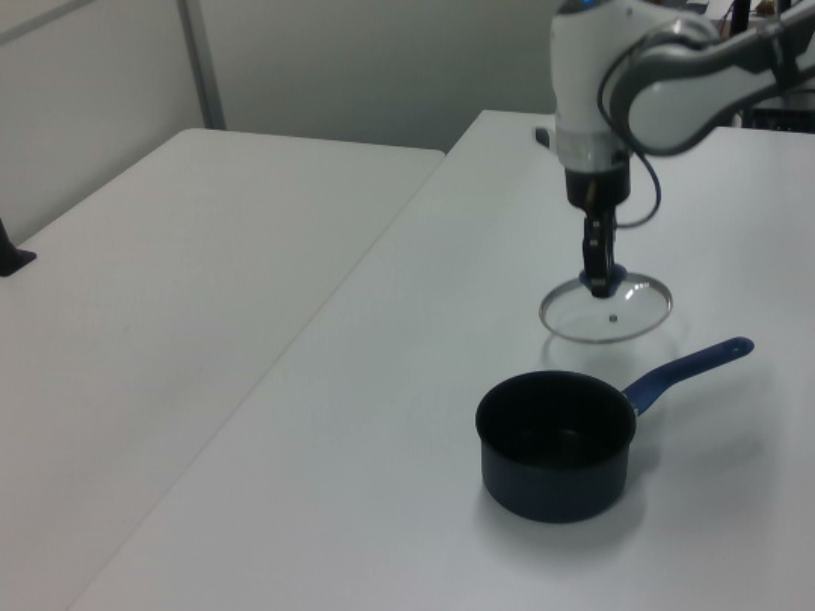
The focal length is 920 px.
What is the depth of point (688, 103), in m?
0.864
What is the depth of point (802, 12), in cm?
81.9
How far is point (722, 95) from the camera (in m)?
0.859
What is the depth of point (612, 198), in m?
1.058
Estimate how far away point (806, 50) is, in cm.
82.4
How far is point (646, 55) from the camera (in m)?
0.900
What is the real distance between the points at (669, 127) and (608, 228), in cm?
22.8
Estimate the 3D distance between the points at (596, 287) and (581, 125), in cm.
21.6
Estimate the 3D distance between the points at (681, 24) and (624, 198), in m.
0.205
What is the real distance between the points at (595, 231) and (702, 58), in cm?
25.9
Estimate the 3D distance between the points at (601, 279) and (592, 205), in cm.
10.2
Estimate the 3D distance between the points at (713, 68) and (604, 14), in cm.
14.0
